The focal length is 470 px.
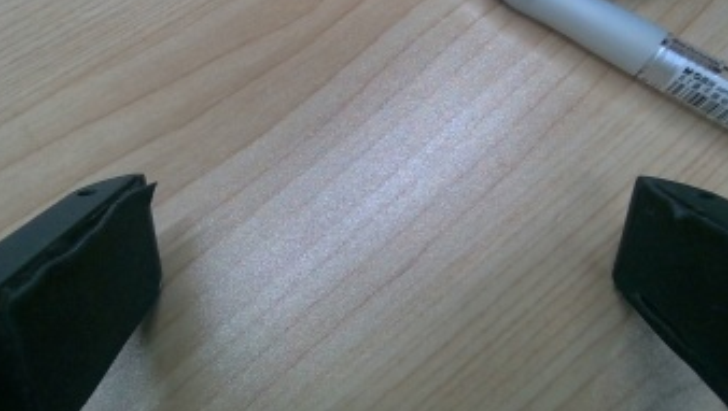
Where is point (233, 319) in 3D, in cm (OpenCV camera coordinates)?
(-2.6, 2.3, 9.5)

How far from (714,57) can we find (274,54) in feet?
0.376

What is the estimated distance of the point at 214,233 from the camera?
3.97 inches

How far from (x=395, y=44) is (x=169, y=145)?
6.1 cm

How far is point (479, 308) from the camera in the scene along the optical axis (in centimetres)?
9.6

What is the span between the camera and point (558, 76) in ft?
0.387

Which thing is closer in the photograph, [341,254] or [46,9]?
[341,254]

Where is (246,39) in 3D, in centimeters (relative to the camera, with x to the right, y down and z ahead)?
(-3.0, -4.3, 12.0)

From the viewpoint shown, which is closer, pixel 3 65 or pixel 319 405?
pixel 319 405

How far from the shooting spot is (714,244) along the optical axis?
6.5 cm

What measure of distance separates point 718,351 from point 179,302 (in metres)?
0.092

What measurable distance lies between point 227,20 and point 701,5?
0.423 ft

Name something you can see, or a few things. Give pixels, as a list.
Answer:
- clear pen (645,48)

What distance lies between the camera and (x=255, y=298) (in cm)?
9.6

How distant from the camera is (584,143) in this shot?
111mm

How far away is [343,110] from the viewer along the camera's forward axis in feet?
0.369

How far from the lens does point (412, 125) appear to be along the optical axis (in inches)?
4.39
